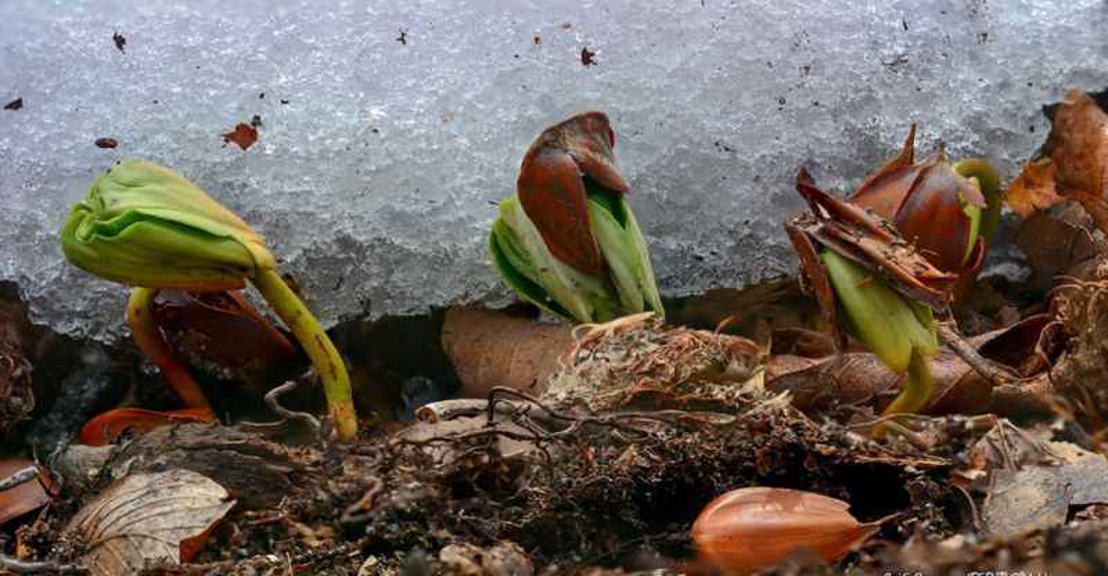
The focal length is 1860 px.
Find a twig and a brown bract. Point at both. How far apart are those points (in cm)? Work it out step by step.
Twig: at (977, 359), depth ≈ 16.5 cm
Brown bract: at (860, 249), depth ≈ 15.6 cm
Difference across the image ≈ 1.5 cm
Depth difference = 16.5 - 15.6 = 0.9 cm
Total distance = √(difference across the image² + depth difference²) = √(1.5² + 0.9²) = 1.7 cm
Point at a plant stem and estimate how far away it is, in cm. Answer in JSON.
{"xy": [313, 349], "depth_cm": 16.8}
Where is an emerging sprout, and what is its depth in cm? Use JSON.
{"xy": [189, 258], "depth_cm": 15.8}
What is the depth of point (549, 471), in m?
0.150
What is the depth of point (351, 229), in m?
0.190
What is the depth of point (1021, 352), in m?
0.176
